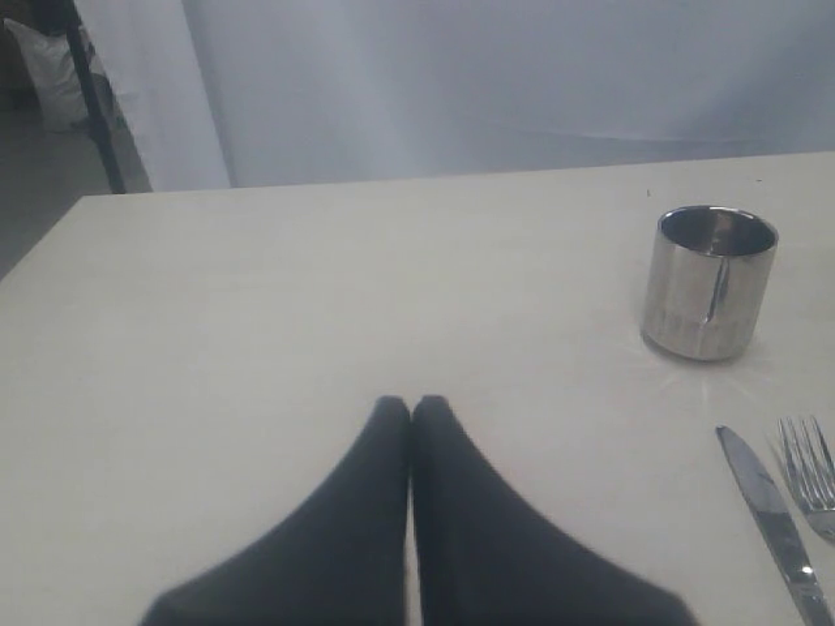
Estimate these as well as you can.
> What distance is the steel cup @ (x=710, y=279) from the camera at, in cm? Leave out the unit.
37.6
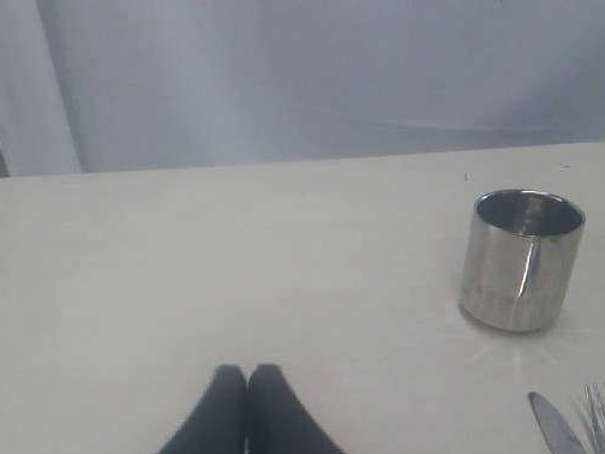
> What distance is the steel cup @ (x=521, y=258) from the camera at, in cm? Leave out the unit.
37.6
